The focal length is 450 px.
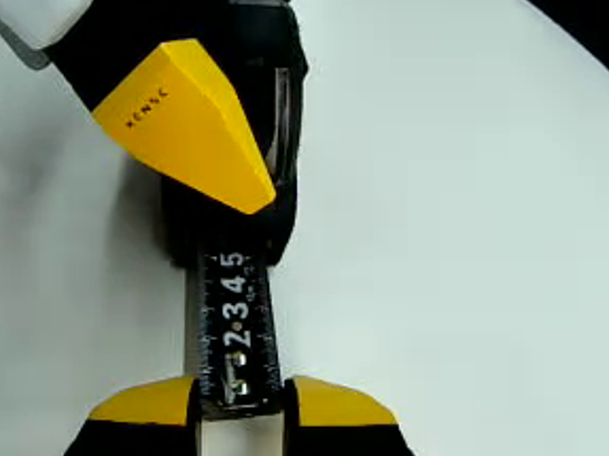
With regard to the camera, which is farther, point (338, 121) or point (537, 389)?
point (338, 121)

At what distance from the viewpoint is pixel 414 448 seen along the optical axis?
5.15 inches

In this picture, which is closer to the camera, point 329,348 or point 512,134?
point 329,348

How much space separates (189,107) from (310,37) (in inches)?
8.54

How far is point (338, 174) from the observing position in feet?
0.68

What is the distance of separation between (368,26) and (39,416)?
0.33 meters

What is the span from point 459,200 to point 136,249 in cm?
14.3

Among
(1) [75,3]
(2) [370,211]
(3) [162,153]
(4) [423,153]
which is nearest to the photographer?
(1) [75,3]

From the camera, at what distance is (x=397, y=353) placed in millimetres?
152

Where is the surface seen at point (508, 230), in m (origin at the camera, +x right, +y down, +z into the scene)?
(0.095, 0.004, 0.195)

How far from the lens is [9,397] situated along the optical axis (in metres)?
0.12

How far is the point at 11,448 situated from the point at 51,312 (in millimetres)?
52

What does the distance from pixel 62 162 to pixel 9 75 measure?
0.10 metres

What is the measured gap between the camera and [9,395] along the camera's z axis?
0.382 ft

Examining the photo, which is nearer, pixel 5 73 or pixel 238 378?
pixel 238 378

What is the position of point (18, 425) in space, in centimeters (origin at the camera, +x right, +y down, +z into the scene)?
(-8.6, 6.7, 11.2)

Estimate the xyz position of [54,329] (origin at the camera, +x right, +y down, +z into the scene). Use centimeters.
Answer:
(-8.3, 3.8, 13.4)

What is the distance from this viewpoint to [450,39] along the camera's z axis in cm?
32.3

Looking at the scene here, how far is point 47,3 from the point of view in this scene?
0.266ft

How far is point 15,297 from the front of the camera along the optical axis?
138 mm

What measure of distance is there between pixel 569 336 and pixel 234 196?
0.15 meters

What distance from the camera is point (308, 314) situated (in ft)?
0.52

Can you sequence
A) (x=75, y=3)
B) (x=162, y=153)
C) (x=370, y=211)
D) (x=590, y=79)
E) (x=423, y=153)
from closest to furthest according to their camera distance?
(x=75, y=3), (x=162, y=153), (x=370, y=211), (x=423, y=153), (x=590, y=79)
